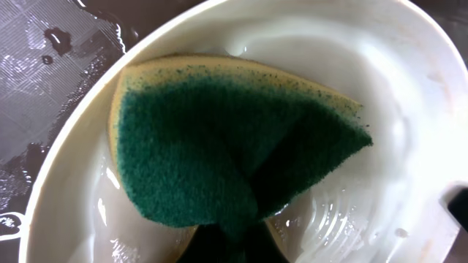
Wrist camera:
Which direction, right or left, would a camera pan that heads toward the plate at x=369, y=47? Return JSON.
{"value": "right"}
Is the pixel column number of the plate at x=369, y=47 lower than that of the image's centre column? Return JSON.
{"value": "no"}
